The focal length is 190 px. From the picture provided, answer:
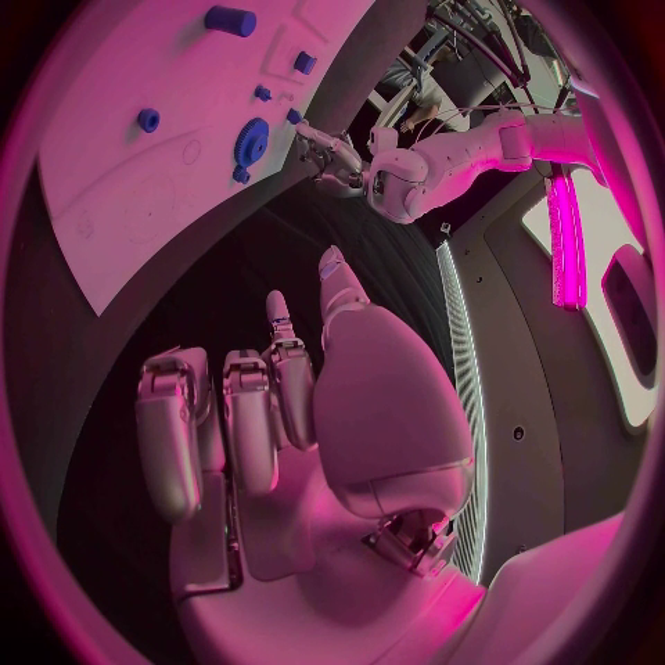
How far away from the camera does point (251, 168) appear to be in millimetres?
250

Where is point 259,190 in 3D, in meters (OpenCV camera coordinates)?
(-0.145, -0.245, 0.345)

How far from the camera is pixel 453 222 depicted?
2.310 meters

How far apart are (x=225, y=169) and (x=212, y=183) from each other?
0.077ft

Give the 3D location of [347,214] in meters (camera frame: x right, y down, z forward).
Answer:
(0.136, -0.642, 1.171)

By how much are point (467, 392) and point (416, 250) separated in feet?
4.323

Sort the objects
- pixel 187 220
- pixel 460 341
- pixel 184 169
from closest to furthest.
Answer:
pixel 184 169
pixel 187 220
pixel 460 341

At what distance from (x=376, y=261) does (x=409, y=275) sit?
1.606 ft

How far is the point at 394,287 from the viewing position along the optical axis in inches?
48.84

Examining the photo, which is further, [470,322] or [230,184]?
[470,322]

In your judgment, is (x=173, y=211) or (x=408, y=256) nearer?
(x=173, y=211)

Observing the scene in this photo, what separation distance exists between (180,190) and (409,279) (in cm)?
159.5

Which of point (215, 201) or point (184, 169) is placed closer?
point (184, 169)

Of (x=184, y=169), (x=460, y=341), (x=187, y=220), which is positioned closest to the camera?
(x=184, y=169)

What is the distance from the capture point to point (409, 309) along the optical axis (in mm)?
1272

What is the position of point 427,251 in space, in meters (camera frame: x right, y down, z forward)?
(1.358, -0.874, 2.231)

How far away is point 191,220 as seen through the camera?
0.642ft

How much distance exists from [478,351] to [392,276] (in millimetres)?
1034

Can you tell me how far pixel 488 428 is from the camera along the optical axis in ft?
3.366

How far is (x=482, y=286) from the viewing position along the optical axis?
1.602 m

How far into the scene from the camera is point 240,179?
22.0 cm

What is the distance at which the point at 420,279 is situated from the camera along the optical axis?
1.648 m

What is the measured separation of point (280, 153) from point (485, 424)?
1736mm
